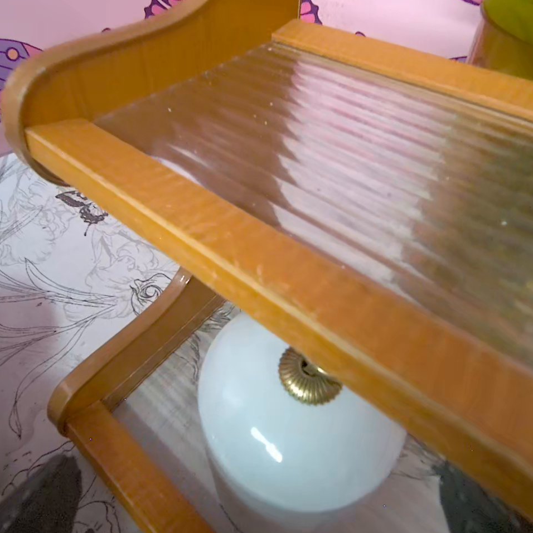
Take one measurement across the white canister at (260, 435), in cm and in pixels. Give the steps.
Physical span ≈ 6.0 cm
Opposite edges: (198, 390), (354, 503)
Span in pixels = √((354 − 198)² + (503 − 390)²) = 193 px
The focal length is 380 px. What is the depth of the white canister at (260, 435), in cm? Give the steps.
Distance from the camera = focal length × physical span ÷ span in pixels = 380 × 6.0 ÷ 193 = 11.8 cm
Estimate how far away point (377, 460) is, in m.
0.121
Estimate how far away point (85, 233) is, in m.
0.322
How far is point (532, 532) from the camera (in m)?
0.066
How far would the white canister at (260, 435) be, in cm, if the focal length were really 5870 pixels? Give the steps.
Distance from the camera = focal length × physical span ÷ span in pixels = 5870 × 6.0 ÷ 193 = 182.5 cm
